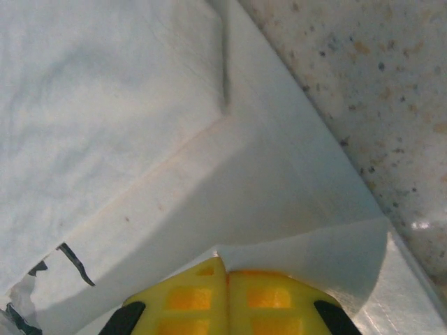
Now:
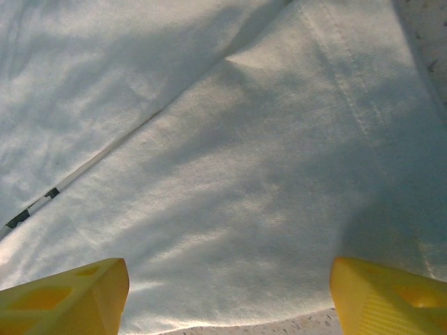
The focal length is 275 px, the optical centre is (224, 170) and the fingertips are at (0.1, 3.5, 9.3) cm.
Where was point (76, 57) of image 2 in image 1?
[62, 141]
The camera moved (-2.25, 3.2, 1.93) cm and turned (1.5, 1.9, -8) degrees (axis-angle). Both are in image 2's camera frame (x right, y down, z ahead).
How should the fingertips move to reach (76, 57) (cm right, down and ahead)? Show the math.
In image 1: (62, 141)
Lens distortion: small
Without the rotation = (62, 141) rotated by (-1.5, -1.9, 8) degrees = (55, 124)
Parallax in y = 124 - 57 = 67 px
Pixels from centre = 124 - 170 = -46 px
Depth = (focal length * move down - pixels from centre * move ahead) / parallax = (275 * 3.2 - (-46) * 1.93) / 67 = (880 - (-88.78)) / 67 = 968.78 / 67 = 14.5 cm
Right of the camera = (x - centre x) * depth / focal length = (76 - 224) * 14.5 / 275 = -7.8 cm
Down from the camera = (y - centre y) * depth / focal length = (57 - 170) * 14.5 / 275 = -6.0 cm
Offset = (right, down, depth) - fingertips = (-7.8, -6.0, 14.5) - (0.1, 3.5, 9.3) = (-7.9, -9.5, 5.2) cm
Would closing now pinch that exact spot? no
